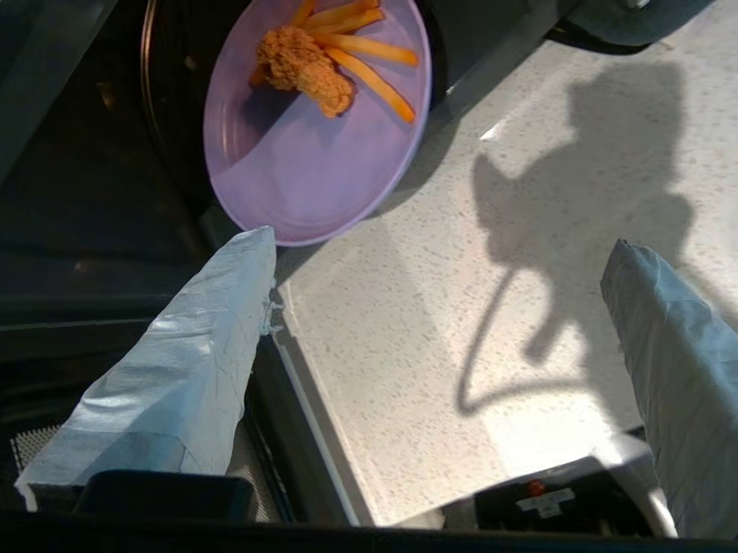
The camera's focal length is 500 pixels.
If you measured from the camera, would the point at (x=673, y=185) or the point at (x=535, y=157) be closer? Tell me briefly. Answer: The point at (x=673, y=185) is closer.
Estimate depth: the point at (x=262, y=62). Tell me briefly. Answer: It's roughly 37.2 centimetres from the lens.
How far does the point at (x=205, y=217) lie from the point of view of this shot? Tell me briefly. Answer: Approximately 44.4 centimetres.
